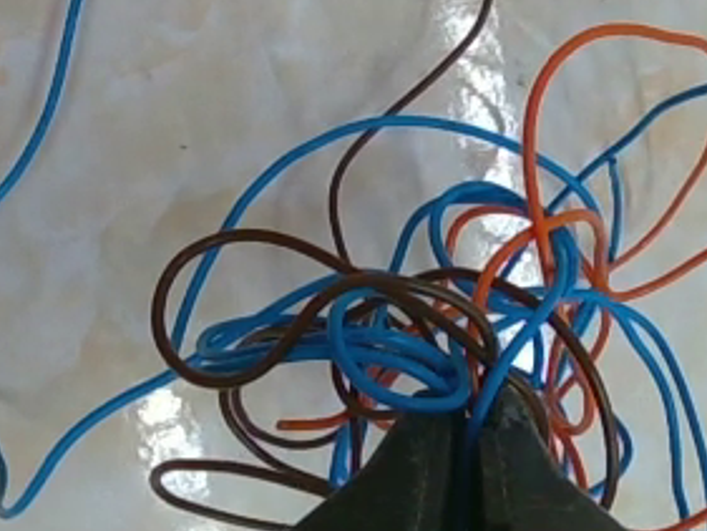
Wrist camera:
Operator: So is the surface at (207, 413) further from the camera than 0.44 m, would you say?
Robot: No
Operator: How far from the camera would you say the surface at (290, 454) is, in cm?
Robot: Approximately 23.1 cm
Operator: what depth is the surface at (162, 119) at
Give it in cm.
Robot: Approximately 21.1 cm
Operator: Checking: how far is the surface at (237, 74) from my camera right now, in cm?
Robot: Approximately 21.3 cm
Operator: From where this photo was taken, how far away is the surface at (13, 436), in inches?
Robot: Approximately 8.5 in
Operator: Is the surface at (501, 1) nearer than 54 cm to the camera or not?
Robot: Yes
